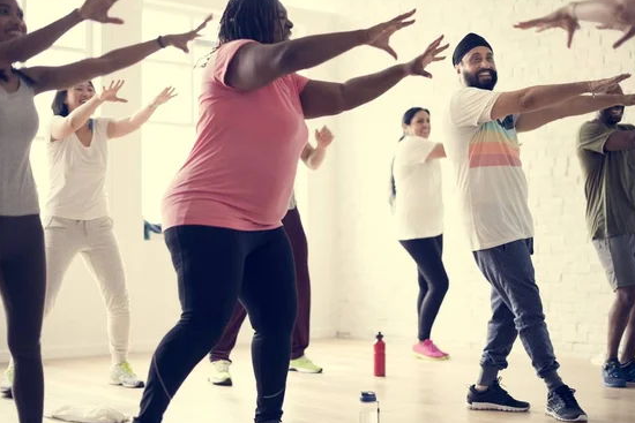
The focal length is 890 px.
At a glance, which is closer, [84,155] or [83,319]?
[84,155]

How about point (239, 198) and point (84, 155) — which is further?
point (84, 155)

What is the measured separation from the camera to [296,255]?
494 cm

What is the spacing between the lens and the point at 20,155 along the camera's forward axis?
8.66ft

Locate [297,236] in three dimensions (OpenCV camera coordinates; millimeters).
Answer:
(-112, 141, 4915)

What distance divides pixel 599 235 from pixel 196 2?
3.86m

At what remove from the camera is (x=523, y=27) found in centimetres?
263

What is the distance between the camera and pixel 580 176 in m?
6.08

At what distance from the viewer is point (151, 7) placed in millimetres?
7002

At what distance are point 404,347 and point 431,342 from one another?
0.88m

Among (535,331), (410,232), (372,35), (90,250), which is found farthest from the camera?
(410,232)

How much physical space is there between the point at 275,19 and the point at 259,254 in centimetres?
71

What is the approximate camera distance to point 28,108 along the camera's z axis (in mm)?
2667

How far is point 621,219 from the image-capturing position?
15.2ft

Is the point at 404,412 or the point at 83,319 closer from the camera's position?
the point at 404,412

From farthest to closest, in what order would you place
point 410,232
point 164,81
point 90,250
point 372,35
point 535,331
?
point 164,81, point 410,232, point 90,250, point 535,331, point 372,35

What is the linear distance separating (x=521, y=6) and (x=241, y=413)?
3954 mm

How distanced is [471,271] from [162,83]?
9.53 feet

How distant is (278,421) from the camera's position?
2.82 metres

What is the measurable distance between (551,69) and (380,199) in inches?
77.9

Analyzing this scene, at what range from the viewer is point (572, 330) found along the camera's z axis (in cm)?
606

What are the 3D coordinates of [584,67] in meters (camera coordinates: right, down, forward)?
(1.83, -0.99, 6.07)

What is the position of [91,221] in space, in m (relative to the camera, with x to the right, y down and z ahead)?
(-1.17, 0.05, 4.59)
